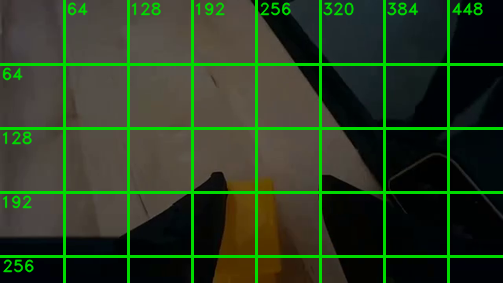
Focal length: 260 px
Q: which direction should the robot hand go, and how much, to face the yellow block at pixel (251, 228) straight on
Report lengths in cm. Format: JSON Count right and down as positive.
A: {"right_cm": -1.1, "down_cm": 1.8}
